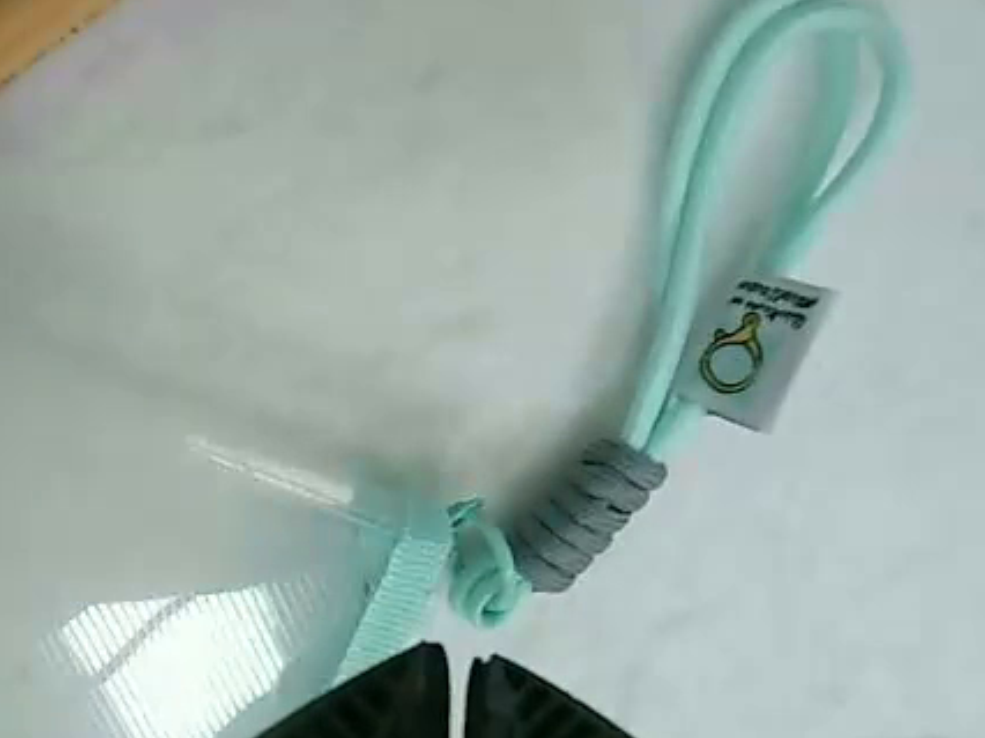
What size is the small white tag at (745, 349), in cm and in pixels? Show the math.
Actual size ≈ 3.0 cm
Opposite edges: (715, 412), (780, 279)
Size in pixels = √((780 − 715)² + (412 − 279)²) = 148 px
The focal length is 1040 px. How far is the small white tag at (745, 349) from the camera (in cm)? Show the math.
Depth = focal length × actual size ÷ size in pixels = 1040 × 3.0 ÷ 148 = 21.1 cm
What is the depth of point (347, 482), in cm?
21.5
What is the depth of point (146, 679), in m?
0.22
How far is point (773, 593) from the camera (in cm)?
23.8
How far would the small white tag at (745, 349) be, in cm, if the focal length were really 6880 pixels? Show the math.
Depth = focal length × actual size ÷ size in pixels = 6880 × 3.0 ÷ 148 = 139.5 cm
